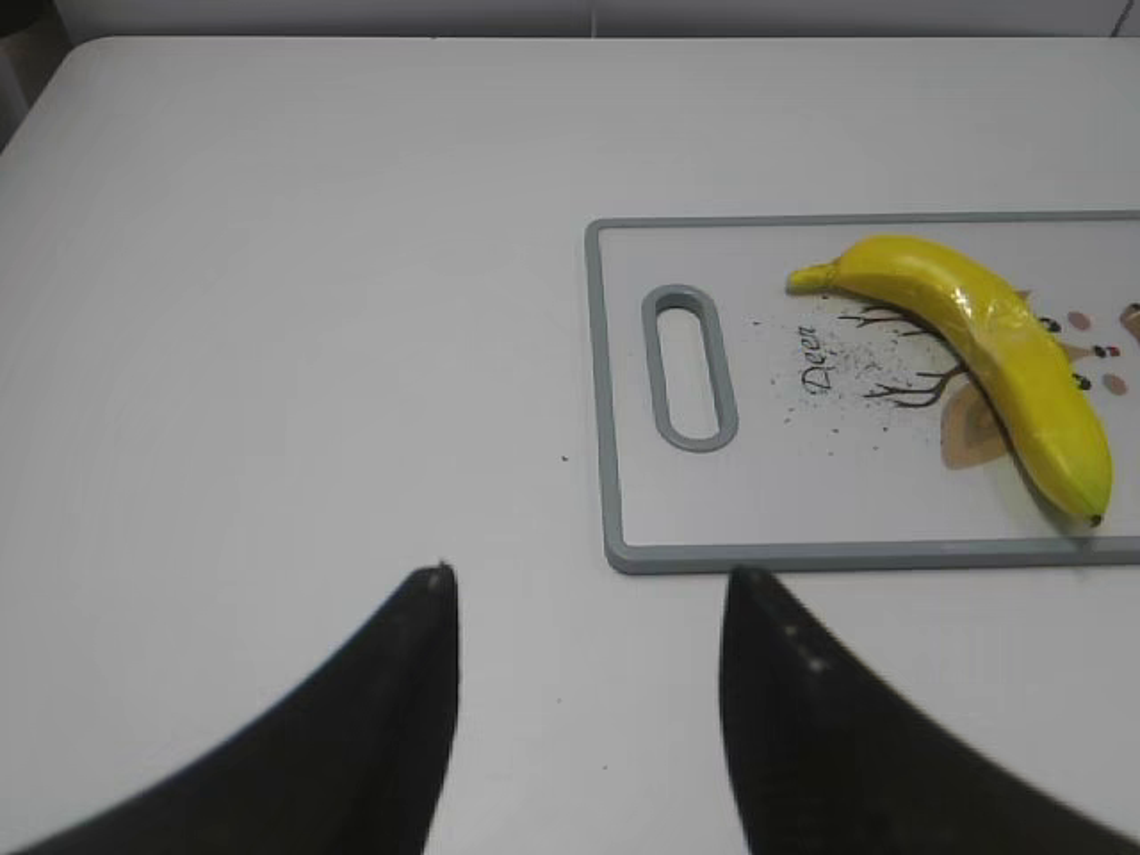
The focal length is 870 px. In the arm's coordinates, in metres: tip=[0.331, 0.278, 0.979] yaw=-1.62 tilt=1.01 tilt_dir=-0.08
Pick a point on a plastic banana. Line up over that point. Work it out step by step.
Plastic banana: pixel (916, 275)
Where the gripper would land: below the picture
Error right in the picture ≈ 0.179 m
Error up in the picture ≈ 0.274 m
Picture right, in the arm's axes = (cos(yaw), sin(yaw)) = (cos(-1.62), sin(-1.62)) = (-0.049, -0.999)
Picture up, in the arm's axes = (-sin(yaw), cos(yaw)) = (0.999, -0.049)
Move = error right * picture right + error up * picture up = 0.179 * (-0.049, -0.999) + 0.274 * (0.999, -0.049) = (0.265, -0.192) m
Goal = tip + move = (0.331, 0.278) + (0.265, -0.192) = (0.596, 0.086) m
Distance to move = sqrt(0.265^2 + (-0.192)^2) = 0.327 m
Lined up before moving (within 0.02 m)? 0.327 >= 0.02, so no
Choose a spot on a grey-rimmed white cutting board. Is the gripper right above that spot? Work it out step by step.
Grey-rimmed white cutting board: pixel (857, 455)
Where the gripper would land: below the picture
Error right in the picture ≈ 0.139 m
Error up in the picture ≈ 0.180 m
Picture right, in the arm's axes = (cos(yaw), sin(yaw)) = (cos(-1.62), sin(-1.62)) = (-0.049, -0.999)
Picture up, in the arm's axes = (-sin(yaw), cos(yaw)) = (0.999, -0.049)
Move = error right * picture right + error up * picture up = 0.139 * (-0.049, -0.999) + 0.180 * (0.999, -0.049) = (0.173, -0.148) m
Goal = tip + move = (0.331, 0.278) + (0.173, -0.148) = (0.504, 0.130) m
Distance to move = sqrt(0.173^2 + (-0.148)^2) = 0.228 m
Lined up (within 0.02 m)? 0.228 >= 0.02, so no
